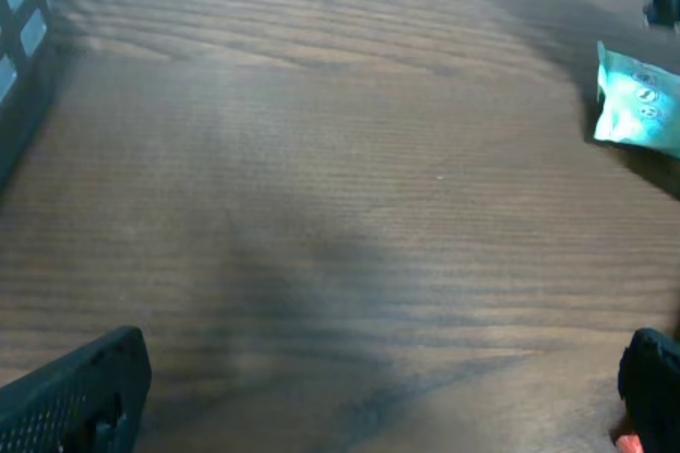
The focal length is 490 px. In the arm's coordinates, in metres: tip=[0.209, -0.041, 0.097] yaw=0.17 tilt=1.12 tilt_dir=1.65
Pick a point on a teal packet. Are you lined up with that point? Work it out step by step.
Teal packet: pixel (659, 105)
Where the gripper would land if lowered vertically: (319, 449)
Gap right in the picture ≈ 0.180 m
Gap up in the picture ≈ 0.180 m
Picture right, in the arm's axes = (cos(yaw), sin(yaw)) = (cos(0.17), sin(0.17)) = (0.986, 0.169)
Picture up, in the arm's axes = (-sin(yaw), cos(yaw)) = (-0.169, 0.986)
Move = gap right × picture right + gap up × picture up = 0.180 × (0.986, 0.169) + 0.180 × (-0.169, 0.986) = (0.147, 0.208) m
New position = tip + move = (0.209, -0.041) + (0.147, 0.208) = (0.356, 0.167) m
Distance to move = √(0.147² + 0.208²) = 0.255 m
Lined up (within 0.02 m)? 0.255 ≥ 0.02, so no
